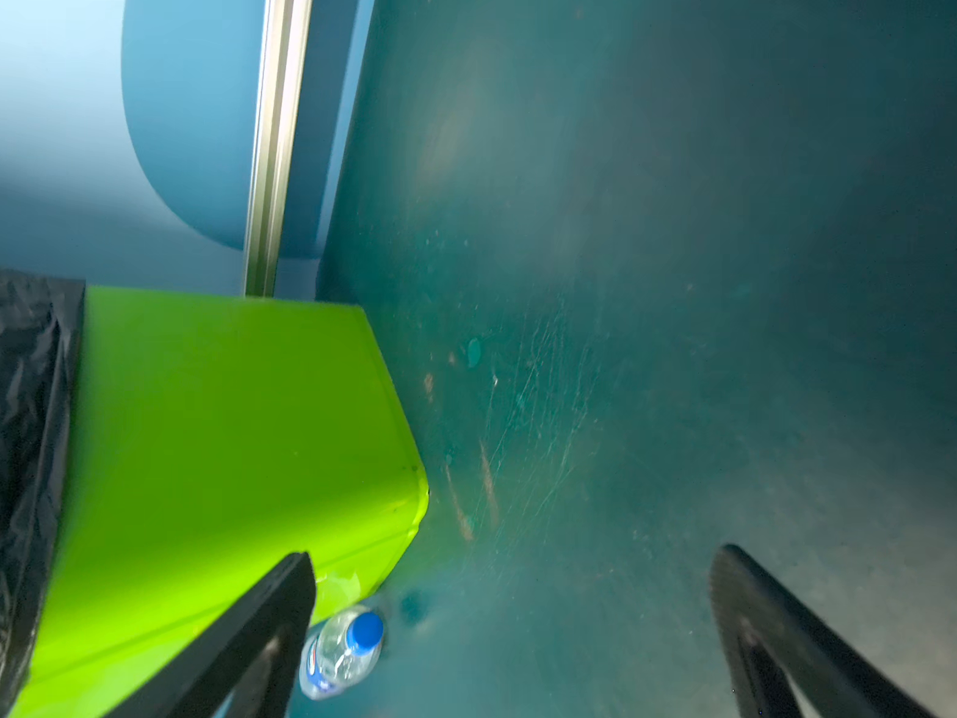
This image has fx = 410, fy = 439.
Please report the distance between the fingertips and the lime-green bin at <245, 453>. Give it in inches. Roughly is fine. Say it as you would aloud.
Ten inches.
